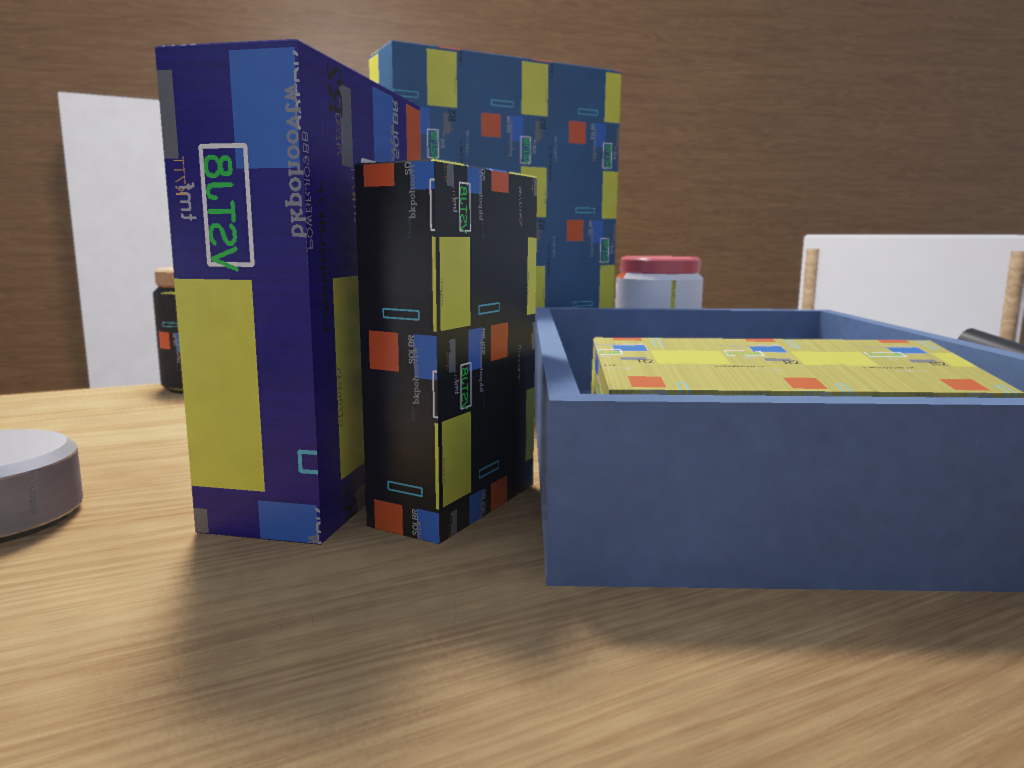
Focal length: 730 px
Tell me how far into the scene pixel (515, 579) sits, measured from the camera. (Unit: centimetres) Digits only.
29.3
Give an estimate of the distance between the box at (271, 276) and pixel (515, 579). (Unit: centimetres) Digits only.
16.0
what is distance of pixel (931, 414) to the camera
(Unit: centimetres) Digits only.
27.2
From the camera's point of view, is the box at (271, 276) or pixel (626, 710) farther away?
box at (271, 276)
